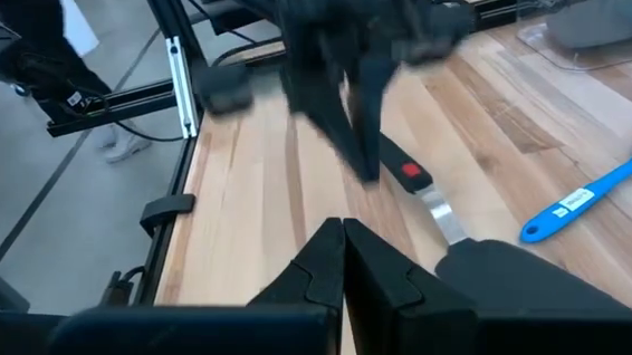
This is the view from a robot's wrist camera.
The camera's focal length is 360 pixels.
Taking depth into account, what's the distance between the point at (447,87) and the point at (144,290)? A rough figure will do. Don't use digits. forty-two centimetres
Taking depth into account, what's the distance between the point at (276,169) and the point at (181,82)? A rough figure will do. Don't use digits. twenty-two centimetres
Taking depth into account, what's the distance between the point at (18,208) and the point at (497,32)? A rough figure will do. Don't use digits. two hundred forty-five centimetres
In terms of depth, which comes first from the camera: the point at (144,290) or the point at (437,68)? the point at (144,290)
So how far away from us is the point at (497,32) in this picture? A rough figure will do. Don't use digits. fifty-five centimetres
